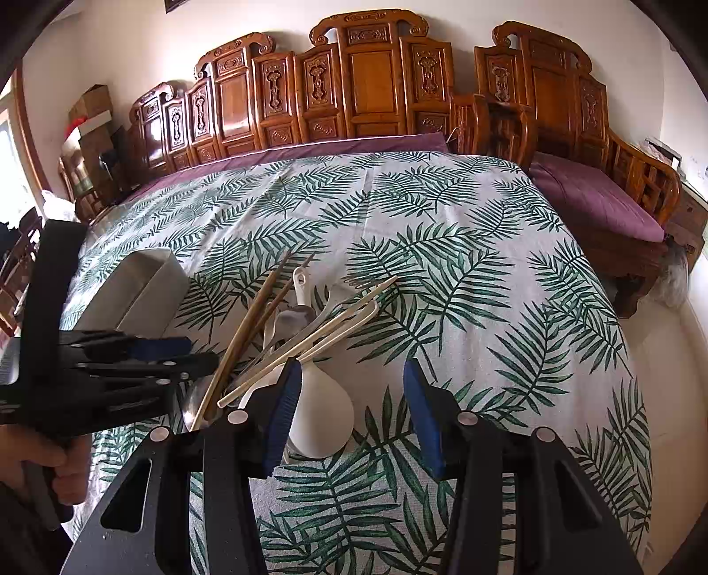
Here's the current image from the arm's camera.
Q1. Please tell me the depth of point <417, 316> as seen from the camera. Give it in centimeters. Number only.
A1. 22.8

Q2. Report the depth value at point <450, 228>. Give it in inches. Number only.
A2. 12.3

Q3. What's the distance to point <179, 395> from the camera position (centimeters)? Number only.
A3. 19.6

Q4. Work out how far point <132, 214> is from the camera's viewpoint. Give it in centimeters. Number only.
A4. 58.0

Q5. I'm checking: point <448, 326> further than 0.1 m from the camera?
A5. Yes.

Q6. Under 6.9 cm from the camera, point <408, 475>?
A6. No.

